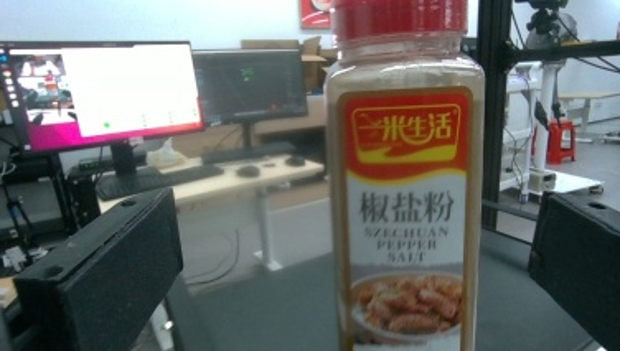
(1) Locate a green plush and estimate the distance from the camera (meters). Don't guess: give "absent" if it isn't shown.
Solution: absent
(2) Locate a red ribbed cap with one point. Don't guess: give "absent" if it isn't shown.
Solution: <399, 7>
